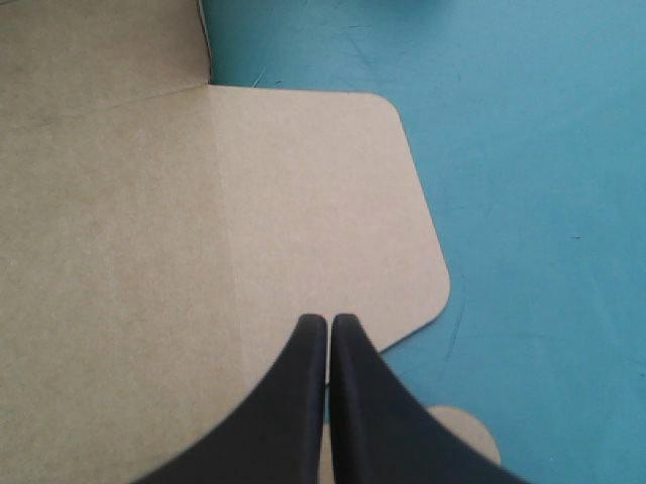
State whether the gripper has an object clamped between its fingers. No, nothing is visibly clamped between the gripper's fingers.
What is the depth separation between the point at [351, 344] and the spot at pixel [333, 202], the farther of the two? ~5.8 inches
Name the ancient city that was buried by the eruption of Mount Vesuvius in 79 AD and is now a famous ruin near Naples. The city was Pompeii.
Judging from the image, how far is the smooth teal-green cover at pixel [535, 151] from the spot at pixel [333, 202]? ~4.2 inches
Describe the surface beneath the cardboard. A smooth teal-blue surface
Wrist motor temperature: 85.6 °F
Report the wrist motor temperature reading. The wrist motor temperature is 85.6 °F.
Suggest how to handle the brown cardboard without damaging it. Grip it lightly and avoid creasing it.
